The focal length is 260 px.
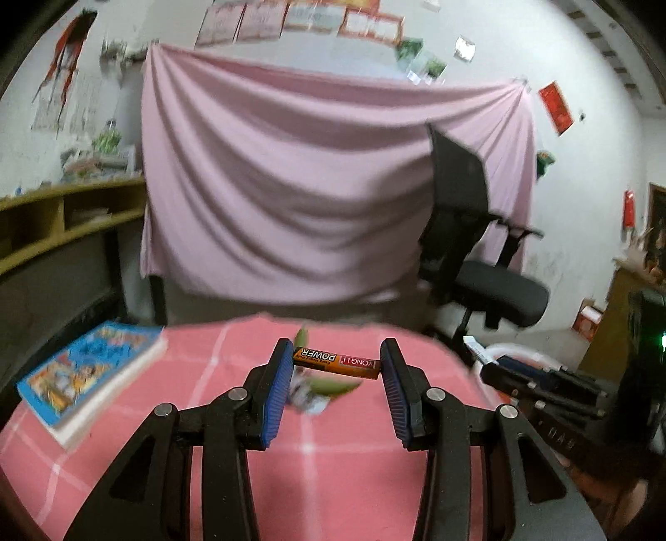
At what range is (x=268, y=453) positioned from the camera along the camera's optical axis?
0.157 m

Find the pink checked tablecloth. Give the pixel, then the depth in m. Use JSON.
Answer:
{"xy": [333, 479], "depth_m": 0.143}

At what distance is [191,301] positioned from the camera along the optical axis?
1044mm

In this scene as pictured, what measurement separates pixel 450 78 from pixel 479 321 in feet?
4.509

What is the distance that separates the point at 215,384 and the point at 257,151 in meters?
0.841

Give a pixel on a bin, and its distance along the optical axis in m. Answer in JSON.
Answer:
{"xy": [516, 350], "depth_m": 0.377}

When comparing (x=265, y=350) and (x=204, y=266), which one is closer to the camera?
(x=265, y=350)

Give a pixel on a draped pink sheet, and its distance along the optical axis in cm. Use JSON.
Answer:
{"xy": [312, 187], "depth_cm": 87.9}

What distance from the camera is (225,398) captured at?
6.9cm

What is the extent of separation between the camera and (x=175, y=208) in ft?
2.650

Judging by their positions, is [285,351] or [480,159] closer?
[285,351]

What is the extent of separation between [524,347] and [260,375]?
169.7 cm

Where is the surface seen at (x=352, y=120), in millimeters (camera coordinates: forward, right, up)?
(821, 69, 600)

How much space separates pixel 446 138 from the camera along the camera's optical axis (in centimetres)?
75.2

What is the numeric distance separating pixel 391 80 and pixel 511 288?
2.980 ft

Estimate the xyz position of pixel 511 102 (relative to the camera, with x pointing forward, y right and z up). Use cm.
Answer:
(81.8, 90.3, 90.3)

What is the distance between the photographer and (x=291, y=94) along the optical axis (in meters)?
0.766

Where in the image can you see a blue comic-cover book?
(90,375)

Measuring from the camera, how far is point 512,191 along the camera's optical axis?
3.229 feet

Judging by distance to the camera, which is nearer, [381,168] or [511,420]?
[511,420]

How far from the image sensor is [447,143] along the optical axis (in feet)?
2.447
